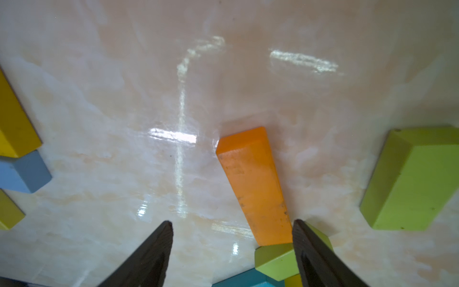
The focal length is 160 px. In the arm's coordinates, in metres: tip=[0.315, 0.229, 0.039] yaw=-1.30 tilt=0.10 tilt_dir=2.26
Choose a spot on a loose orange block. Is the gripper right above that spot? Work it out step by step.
Loose orange block: at (254, 184)
Where the gripper would land: (233, 190)
Error right in the image ≈ 0.013 m
Error up in the image ≈ 0.023 m
Image right, in the arm's axes = (cos(yaw), sin(yaw)) = (cos(-1.30), sin(-1.30)) = (0.267, -0.964)
Image up, in the arm's axes = (-sin(yaw), cos(yaw)) = (0.964, 0.267)
Move = error right * image right + error up * image up = 0.013 * (0.267, -0.964) + 0.023 * (0.964, 0.267) = (0.026, -0.006) m
Goal = tip + move = (0.315, 0.229) + (0.026, -0.006) = (0.341, 0.223) m
Length of the move = sqrt(0.026^2 + (-0.006)^2) = 0.027 m
Lined up (within 0.02 m)? 0.027 >= 0.02, so no
